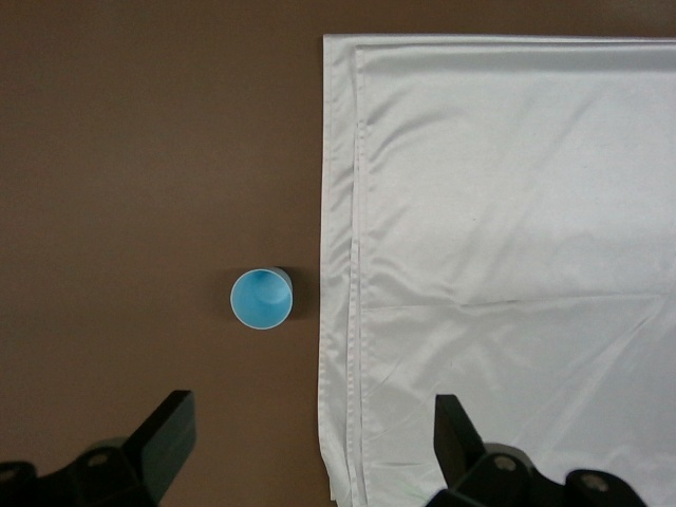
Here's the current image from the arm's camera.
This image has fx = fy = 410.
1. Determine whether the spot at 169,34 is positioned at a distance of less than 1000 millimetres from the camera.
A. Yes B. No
A.
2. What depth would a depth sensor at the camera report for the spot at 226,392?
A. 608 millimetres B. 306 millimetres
A.
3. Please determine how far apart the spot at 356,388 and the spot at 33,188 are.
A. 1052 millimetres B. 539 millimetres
B.
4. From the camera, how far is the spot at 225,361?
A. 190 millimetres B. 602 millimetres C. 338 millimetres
B.
